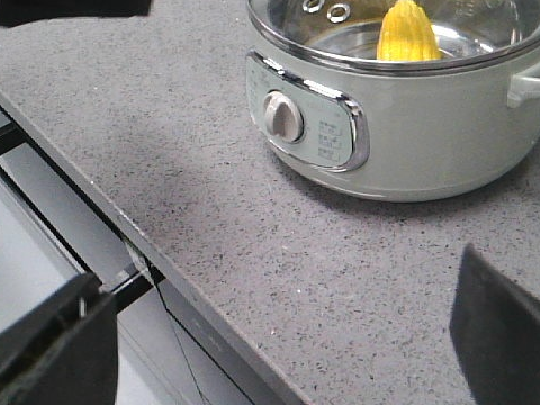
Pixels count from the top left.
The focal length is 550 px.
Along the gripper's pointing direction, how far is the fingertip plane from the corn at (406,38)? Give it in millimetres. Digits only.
349
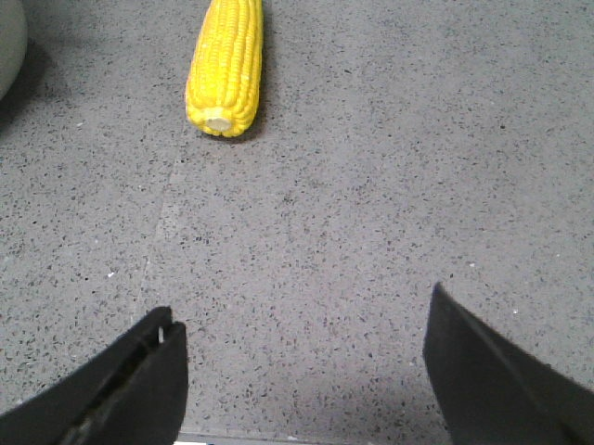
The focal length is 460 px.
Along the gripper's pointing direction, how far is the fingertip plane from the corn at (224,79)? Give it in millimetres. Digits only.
224
